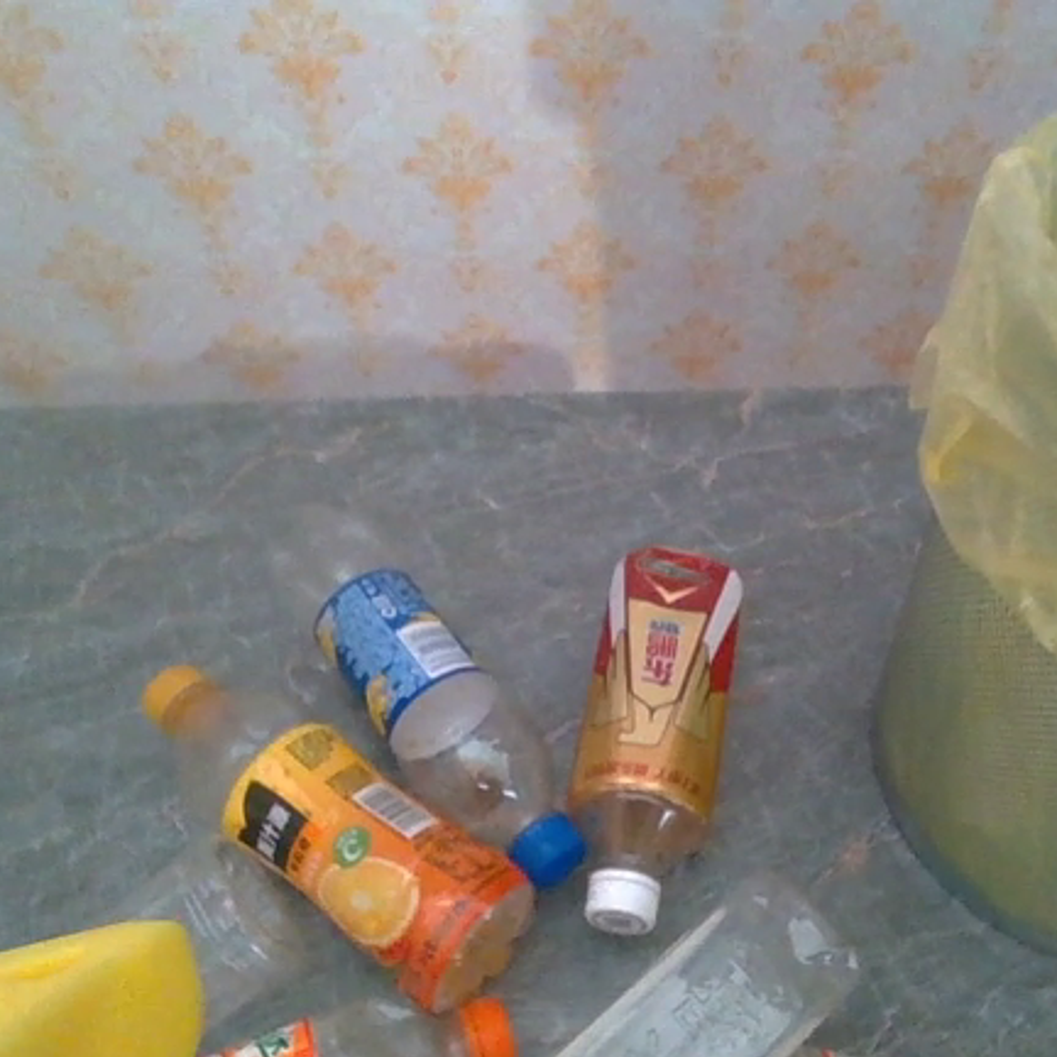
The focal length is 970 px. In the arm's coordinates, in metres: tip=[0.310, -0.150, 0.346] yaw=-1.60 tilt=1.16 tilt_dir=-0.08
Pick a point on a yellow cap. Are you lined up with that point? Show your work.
Yellow cap: pixel (172, 683)
Going straight down, the gripper lands: below the picture
Gap right in the picture ≈ -0.201 m
Gap up in the picture ≈ 0.218 m
Picture right, in the arm's axes = (cos(yaw), sin(yaw)) = (cos(-1.60), sin(-1.60)) = (-0.029, -1.000)
Picture up, in the arm's axes = (-sin(yaw), cos(yaw)) = (1.000, -0.029)
Move = gap right × picture right + gap up × picture up = -0.201 × (-0.029, -1.000) + 0.218 × (1.000, -0.029) = (0.224, 0.195) m
New position = tip + move = (0.310, -0.150) + (0.224, 0.195) = (0.534, 0.045) m
Length of the move = √(0.224² + 0.195²) = 0.297 m
Lined up (within 0.02 m)? 0.297 ≥ 0.02, so no
